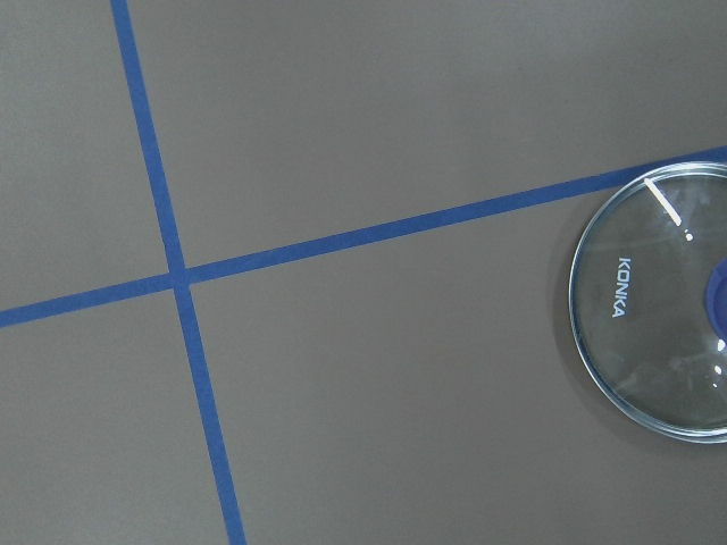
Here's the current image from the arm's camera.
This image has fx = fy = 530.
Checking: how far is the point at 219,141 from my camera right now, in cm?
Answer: 33.0 cm.
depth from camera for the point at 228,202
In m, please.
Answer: 0.329 m.
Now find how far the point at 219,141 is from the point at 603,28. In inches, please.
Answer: 10.1 in.
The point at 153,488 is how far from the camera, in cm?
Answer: 32.4 cm.
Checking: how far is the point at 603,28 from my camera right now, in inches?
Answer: 13.4 in.
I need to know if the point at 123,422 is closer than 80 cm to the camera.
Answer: Yes.
